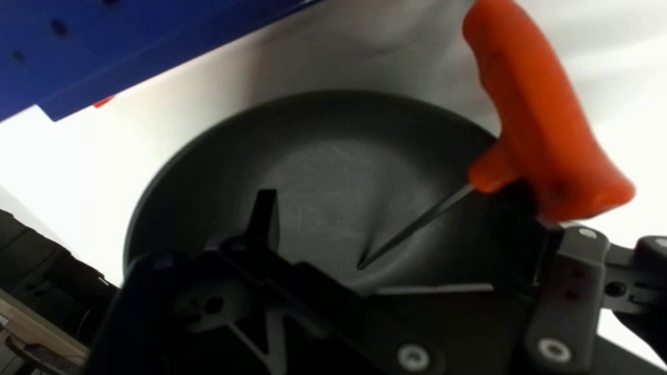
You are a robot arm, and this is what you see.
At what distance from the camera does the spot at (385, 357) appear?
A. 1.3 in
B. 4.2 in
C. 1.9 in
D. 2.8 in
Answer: D. 2.8 in
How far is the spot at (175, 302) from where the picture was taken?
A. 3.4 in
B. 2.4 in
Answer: A. 3.4 in
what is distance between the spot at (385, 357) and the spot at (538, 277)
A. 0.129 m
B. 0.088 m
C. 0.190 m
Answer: B. 0.088 m
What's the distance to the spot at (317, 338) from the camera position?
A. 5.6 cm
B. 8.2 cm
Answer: B. 8.2 cm
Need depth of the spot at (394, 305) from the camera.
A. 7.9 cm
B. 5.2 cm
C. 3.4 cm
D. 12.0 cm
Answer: A. 7.9 cm
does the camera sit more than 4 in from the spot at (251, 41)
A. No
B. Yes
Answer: B. Yes
